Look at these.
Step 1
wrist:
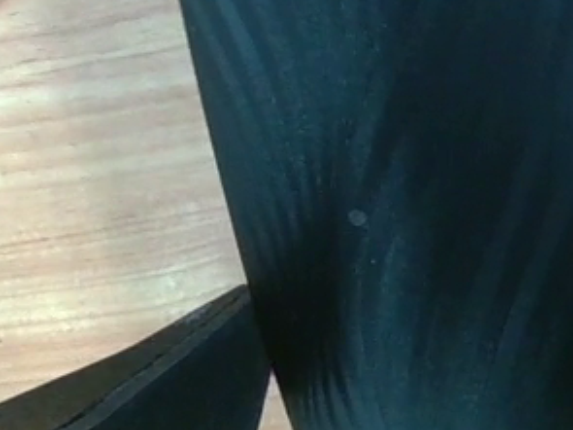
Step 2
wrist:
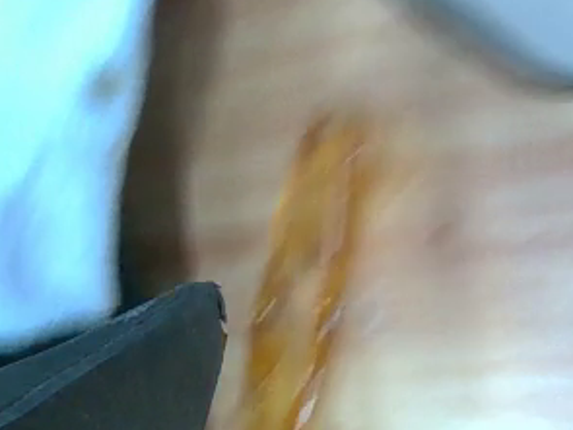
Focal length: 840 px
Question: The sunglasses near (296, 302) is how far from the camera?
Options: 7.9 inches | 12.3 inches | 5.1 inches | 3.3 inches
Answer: 12.3 inches

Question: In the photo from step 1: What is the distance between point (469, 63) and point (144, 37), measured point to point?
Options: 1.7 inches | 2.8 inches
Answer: 2.8 inches

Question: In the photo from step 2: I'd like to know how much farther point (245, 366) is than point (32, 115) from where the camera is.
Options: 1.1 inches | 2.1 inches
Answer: 2.1 inches

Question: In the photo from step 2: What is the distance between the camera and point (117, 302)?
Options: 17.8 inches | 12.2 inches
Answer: 12.2 inches

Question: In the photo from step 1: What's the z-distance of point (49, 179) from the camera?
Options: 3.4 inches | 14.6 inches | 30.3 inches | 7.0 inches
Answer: 7.0 inches

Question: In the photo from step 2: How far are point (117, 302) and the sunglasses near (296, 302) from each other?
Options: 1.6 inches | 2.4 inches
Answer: 2.4 inches

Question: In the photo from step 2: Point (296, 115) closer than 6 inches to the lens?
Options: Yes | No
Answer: No

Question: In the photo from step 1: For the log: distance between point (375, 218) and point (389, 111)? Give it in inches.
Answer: 0.6 inches

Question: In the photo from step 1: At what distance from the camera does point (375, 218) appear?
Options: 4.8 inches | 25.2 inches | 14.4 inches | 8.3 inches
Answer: 4.8 inches

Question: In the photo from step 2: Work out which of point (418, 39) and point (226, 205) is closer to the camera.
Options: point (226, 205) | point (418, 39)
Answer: point (418, 39)

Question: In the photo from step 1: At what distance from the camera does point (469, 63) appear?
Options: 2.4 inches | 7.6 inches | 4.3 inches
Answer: 4.3 inches

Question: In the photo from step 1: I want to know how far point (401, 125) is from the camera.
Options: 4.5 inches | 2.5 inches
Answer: 4.5 inches

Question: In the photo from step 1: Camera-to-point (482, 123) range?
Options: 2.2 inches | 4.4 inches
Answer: 4.4 inches

